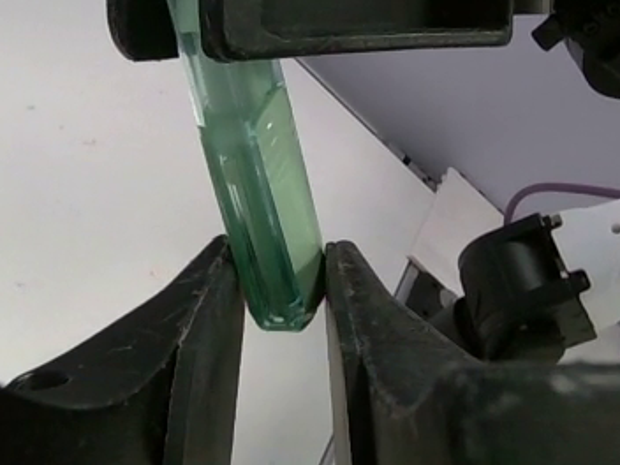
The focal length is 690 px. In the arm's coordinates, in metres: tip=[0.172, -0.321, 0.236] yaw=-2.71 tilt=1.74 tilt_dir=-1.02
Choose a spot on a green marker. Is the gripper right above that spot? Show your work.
Green marker: pixel (249, 138)
Spot straight below the gripper: (284, 250)
Gap right in the image ≈ -0.025 m
Gap up in the image ≈ -0.009 m, ignoring height (the point only appears above the landing spot because of the viewpoint)
Image right, in the arm's axes = (cos(yaw), sin(yaw)) = (cos(-2.71), sin(-2.71)) = (-0.908, -0.418)
Image up, in the arm's axes = (-sin(yaw), cos(yaw)) = (0.418, -0.908)
Move = gap right × image right + gap up × image up = -0.025 × (-0.908, -0.418) + (-0.009) × (0.418, -0.908) = (0.019, 0.019) m
Target = tip + move = (0.172, -0.321) + (0.019, 0.019) = (0.191, -0.302) m
Length of the move = √(0.019² + 0.019²) = 0.027 m
Lined up (within 0.02 m)? 0.027 ≥ 0.02, so no
